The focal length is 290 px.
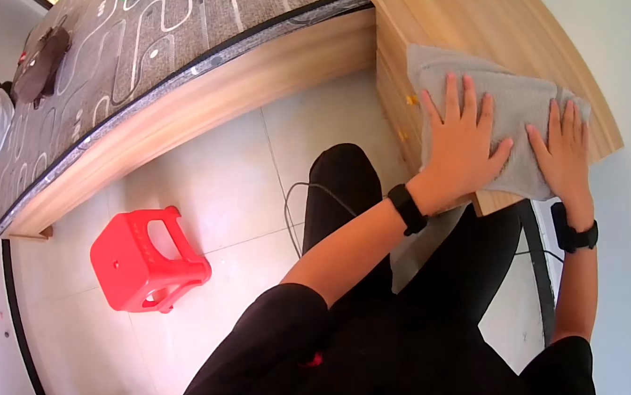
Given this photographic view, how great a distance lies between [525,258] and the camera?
27.31 inches

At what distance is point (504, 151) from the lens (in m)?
0.309

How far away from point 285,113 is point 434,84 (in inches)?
25.49

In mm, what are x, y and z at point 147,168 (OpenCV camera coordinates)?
(-660, -113, 996)

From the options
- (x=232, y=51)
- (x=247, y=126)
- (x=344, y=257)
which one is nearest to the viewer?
(x=344, y=257)

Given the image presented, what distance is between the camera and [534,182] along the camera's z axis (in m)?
0.303

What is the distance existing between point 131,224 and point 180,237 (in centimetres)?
18.1

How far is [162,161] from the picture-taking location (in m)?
0.990

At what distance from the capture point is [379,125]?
95.6cm

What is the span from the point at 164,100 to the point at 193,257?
49.2 centimetres

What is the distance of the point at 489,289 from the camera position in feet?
1.666

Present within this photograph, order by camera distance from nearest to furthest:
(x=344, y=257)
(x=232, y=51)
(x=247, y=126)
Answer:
(x=344, y=257), (x=232, y=51), (x=247, y=126)

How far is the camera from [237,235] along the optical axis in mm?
896

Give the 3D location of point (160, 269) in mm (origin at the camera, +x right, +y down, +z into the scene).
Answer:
(-455, 209, 742)

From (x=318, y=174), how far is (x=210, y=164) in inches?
20.62

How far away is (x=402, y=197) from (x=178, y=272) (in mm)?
766

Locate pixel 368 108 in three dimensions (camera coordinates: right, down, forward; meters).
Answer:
(0.181, -0.301, 0.945)

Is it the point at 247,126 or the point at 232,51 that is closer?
the point at 232,51

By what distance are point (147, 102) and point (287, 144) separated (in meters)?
0.478

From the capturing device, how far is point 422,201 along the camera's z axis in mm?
314

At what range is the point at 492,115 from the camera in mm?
317

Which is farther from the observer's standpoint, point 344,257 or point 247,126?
point 247,126
